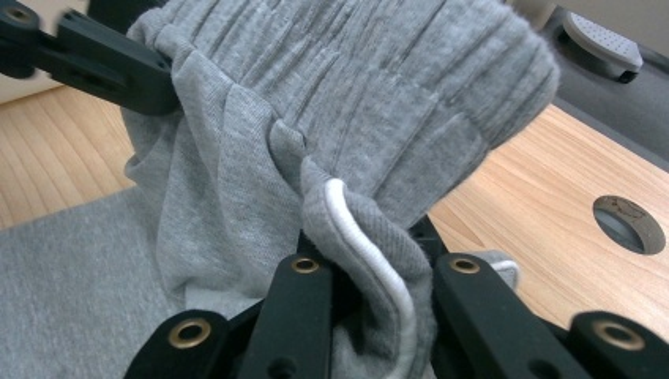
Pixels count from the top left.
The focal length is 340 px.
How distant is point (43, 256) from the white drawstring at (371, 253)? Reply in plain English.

From the white drawstring at (371, 253) to point (43, 256) it is 0.201 metres.

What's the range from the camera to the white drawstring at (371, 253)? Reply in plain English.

By my estimate, the white drawstring at (371, 253) is 0.072 metres from the camera.

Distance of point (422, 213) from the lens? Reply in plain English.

Point (422, 213) lies at roughly 0.083 metres from the camera.

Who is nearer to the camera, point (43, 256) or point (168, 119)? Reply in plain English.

Of point (43, 256) and point (168, 119), the camera is closer to point (168, 119).

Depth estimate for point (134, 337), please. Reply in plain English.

Point (134, 337) has a depth from the camera of 0.167 metres.

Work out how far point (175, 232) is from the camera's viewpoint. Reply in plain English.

The z-distance from the camera to point (175, 232) is 0.129 metres.

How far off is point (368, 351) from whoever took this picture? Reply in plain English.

The depth of point (368, 351) is 0.077 metres.

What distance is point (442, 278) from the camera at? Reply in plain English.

Point (442, 278) is at a depth of 0.069 metres.

